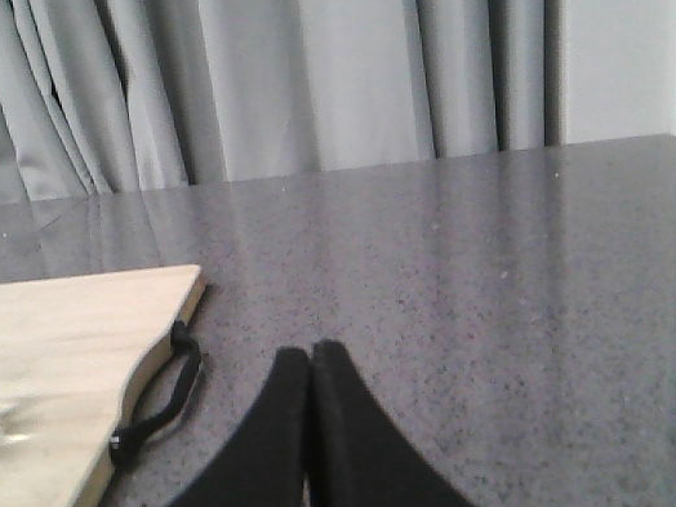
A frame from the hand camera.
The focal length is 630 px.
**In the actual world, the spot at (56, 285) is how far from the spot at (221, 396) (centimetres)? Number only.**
19.4

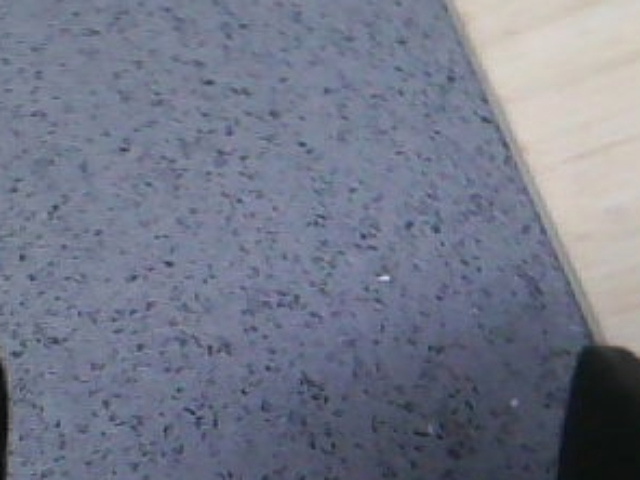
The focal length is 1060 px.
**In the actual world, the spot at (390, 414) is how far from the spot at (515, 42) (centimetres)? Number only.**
10.6

